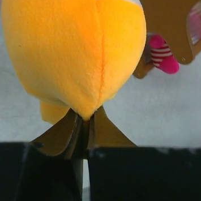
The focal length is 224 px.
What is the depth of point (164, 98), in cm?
64.2
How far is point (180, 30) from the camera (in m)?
0.40
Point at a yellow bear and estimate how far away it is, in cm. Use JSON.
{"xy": [71, 35], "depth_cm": 10.3}
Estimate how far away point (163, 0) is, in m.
0.39
